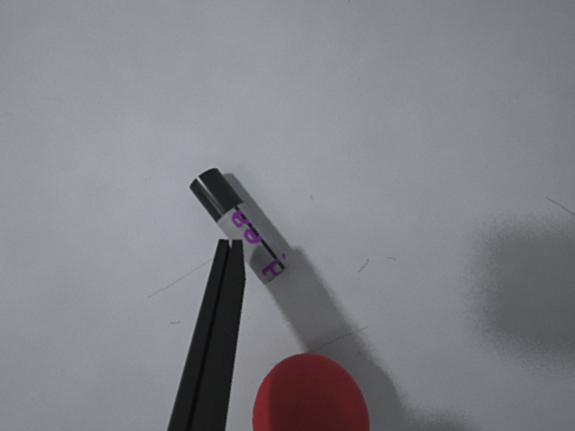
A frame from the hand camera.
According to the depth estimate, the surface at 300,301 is 123 mm from the camera.
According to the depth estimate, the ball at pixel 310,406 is 87 mm from the camera.
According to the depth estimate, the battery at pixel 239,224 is 111 mm from the camera.
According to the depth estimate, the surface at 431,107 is 125 mm from the camera.
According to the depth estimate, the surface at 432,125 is 124 mm from the camera.
